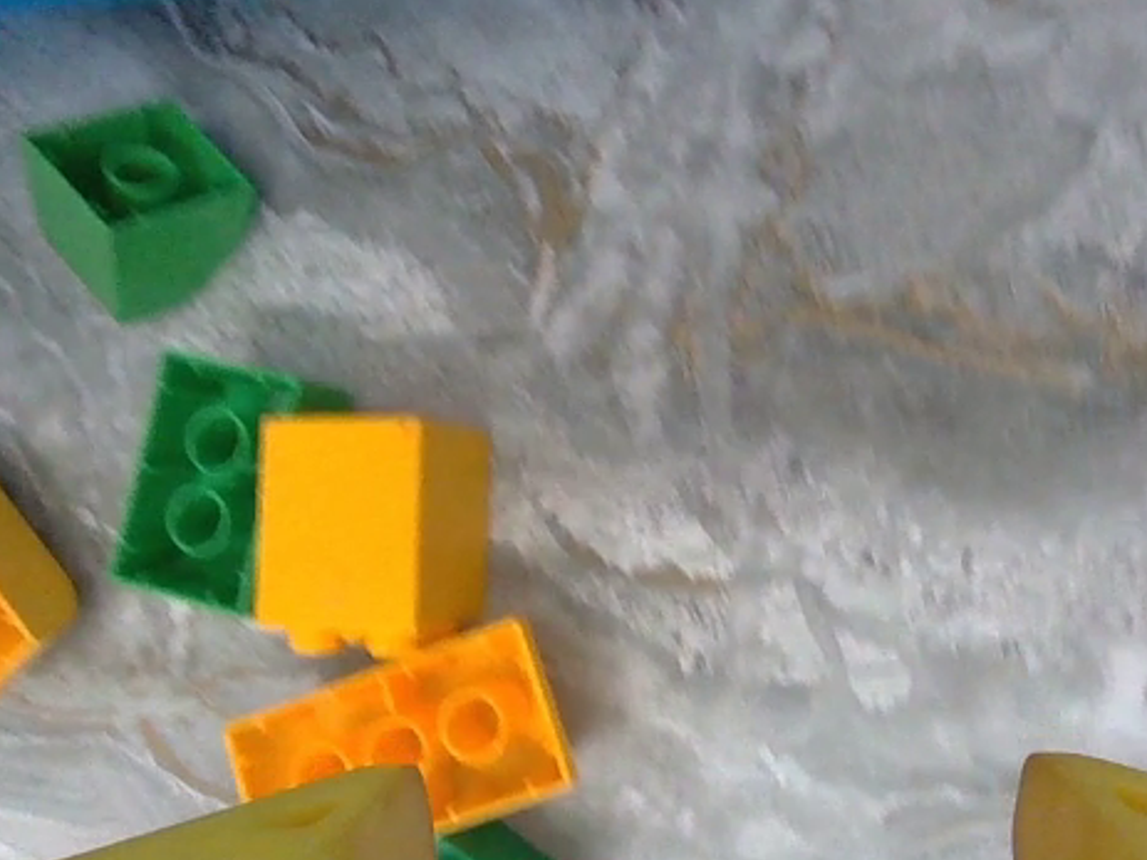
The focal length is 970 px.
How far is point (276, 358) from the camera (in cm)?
21.4
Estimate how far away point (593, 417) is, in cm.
20.0
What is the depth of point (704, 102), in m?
0.201
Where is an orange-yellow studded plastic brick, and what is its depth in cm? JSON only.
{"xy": [459, 712], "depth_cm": 17.9}
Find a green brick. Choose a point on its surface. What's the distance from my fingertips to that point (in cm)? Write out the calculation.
Where the fingertips would meet: at (725, 808), depth ≈ 9.3 cm
Green brick: at (142, 204), depth ≈ 20.0 cm
Ahead = object depth − fingertip depth = 20.0 − 9.3 = 10.7 cm
Right of the fingertips ≈ -12.0 cm
Down from the fingertips ≈ -8.5 cm
Straight-line distance = √(ahead² + right² + down²) = √(10.7² + (-12.0)² + (-8.5)²) = 18.2 cm
